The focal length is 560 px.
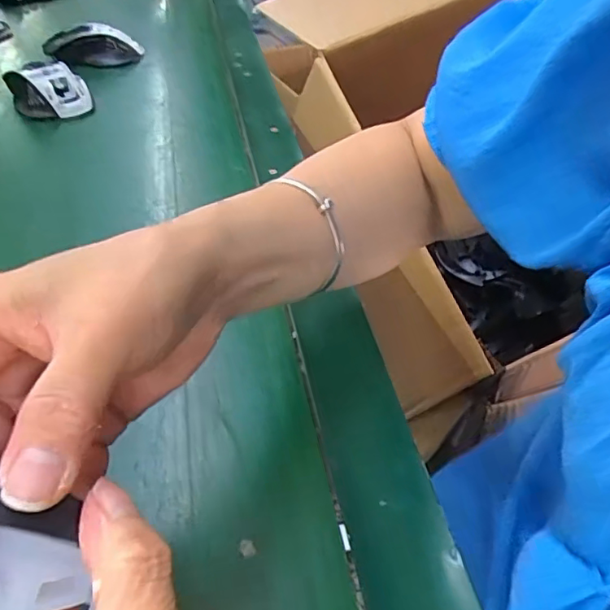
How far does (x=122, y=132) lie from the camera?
0.596m

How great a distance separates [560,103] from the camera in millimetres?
228

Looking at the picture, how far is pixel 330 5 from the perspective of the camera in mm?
746

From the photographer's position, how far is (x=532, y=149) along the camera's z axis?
0.246 m

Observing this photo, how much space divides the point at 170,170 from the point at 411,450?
13.16 inches

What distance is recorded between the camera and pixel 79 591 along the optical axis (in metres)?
0.155

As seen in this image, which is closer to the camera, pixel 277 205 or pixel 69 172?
pixel 277 205

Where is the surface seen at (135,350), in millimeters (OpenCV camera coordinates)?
(-52, 14, 173)

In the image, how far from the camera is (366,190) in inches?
12.25

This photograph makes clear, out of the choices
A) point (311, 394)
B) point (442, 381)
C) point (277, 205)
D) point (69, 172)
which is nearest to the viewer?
point (277, 205)

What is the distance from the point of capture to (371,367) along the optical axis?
1.147 ft

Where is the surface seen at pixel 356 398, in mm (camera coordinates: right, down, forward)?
(31, 57, 339)

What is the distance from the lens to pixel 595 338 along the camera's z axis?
0.224 m

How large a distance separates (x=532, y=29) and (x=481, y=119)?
0.144ft

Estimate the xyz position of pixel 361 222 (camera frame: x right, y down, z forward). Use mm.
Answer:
(30, -43, 296)

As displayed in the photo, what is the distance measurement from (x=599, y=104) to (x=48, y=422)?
0.735 ft

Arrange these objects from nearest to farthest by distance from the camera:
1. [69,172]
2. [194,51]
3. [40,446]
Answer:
[40,446] → [69,172] → [194,51]

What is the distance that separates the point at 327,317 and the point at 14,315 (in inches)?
8.58

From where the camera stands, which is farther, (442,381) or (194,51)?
(194,51)

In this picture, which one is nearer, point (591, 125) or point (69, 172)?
point (591, 125)

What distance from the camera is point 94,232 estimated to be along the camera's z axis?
58.1cm

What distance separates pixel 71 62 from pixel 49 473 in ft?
2.202
